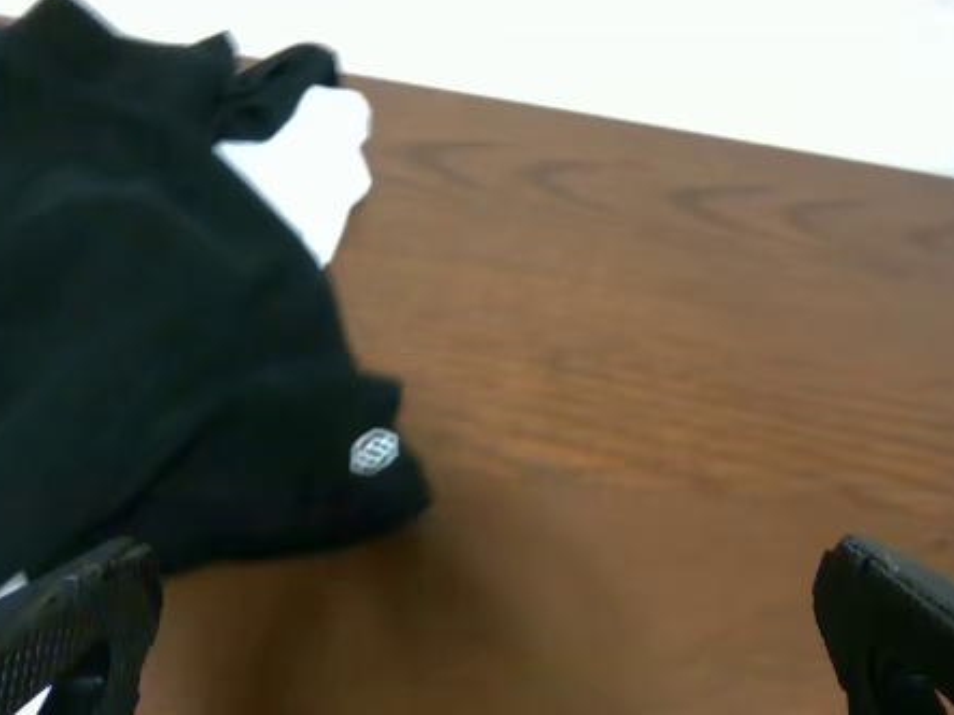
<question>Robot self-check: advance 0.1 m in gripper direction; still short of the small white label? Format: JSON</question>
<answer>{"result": true}</answer>
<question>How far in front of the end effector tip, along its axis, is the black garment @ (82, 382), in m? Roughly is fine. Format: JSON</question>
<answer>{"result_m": 0.15}</answer>
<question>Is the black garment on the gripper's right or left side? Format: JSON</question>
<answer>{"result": "left"}</answer>
